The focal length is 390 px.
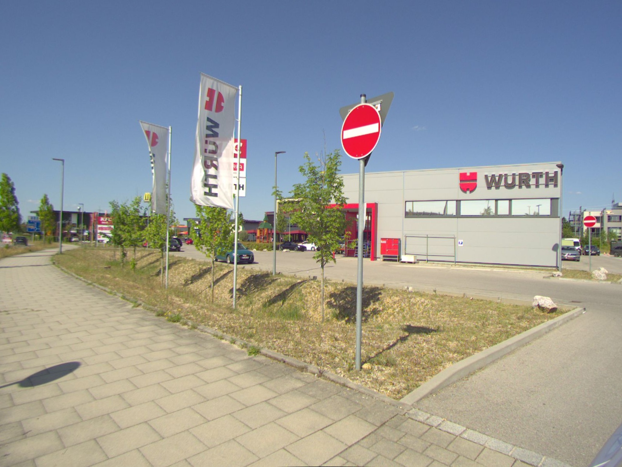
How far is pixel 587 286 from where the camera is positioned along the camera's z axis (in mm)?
14804

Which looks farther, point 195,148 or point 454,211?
point 454,211

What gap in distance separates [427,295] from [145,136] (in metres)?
13.5

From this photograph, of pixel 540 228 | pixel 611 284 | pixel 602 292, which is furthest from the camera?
pixel 540 228

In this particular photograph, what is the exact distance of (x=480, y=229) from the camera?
85.7 ft

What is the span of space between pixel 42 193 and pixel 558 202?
6034 centimetres

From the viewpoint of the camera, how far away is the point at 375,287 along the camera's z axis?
1427cm

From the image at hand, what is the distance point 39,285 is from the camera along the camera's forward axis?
36.0 ft

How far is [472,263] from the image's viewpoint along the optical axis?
2549 centimetres

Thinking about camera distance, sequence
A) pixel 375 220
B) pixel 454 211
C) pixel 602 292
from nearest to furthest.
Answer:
pixel 602 292, pixel 454 211, pixel 375 220

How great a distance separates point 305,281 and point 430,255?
14.2 m

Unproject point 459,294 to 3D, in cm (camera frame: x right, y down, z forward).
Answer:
(478, 189, 1225)

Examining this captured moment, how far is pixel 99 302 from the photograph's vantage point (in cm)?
819

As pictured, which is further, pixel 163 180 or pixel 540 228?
pixel 540 228

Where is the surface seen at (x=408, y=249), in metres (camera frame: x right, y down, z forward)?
(7.35, 1.15, 28.62)

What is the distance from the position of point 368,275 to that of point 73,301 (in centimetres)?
1324

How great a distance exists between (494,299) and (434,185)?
17497 millimetres

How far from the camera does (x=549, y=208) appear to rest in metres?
24.1

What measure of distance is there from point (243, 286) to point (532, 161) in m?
19.8

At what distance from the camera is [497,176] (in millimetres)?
25474

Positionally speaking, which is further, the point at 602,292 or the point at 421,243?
the point at 421,243

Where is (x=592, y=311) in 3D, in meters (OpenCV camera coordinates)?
(7.00, 1.86, 9.32)

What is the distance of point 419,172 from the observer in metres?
28.3
